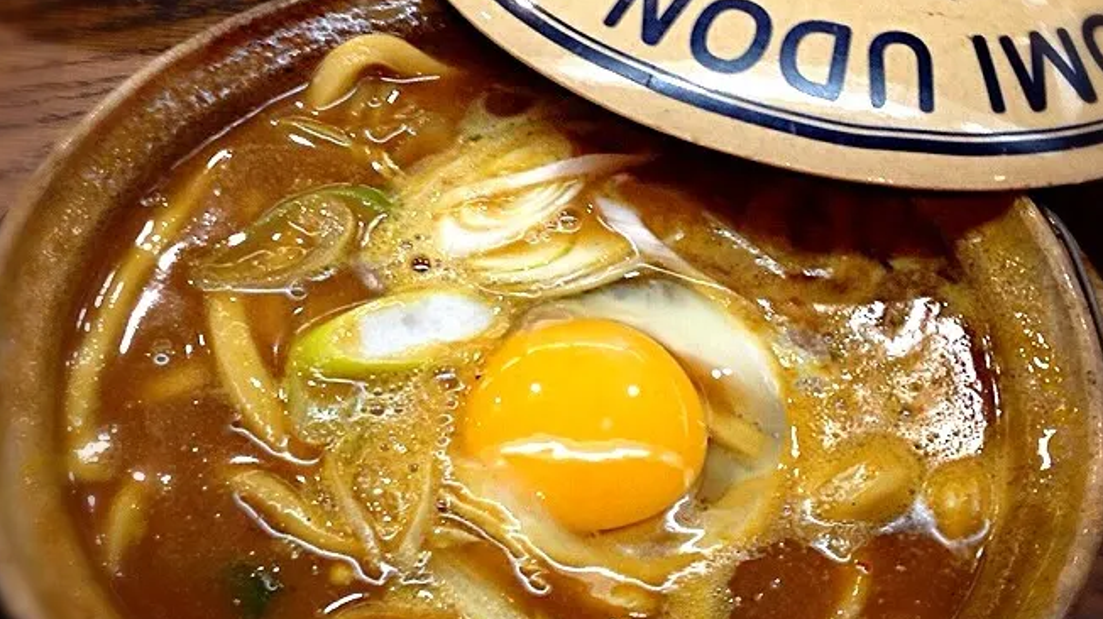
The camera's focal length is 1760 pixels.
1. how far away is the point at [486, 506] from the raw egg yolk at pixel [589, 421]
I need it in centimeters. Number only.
2.3
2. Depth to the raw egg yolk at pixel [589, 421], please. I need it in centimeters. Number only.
30.8
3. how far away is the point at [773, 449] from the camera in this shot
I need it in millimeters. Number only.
318
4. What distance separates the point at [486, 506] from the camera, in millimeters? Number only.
305
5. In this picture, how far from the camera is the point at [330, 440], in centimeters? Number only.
30.8
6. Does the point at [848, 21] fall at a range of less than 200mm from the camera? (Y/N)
N.
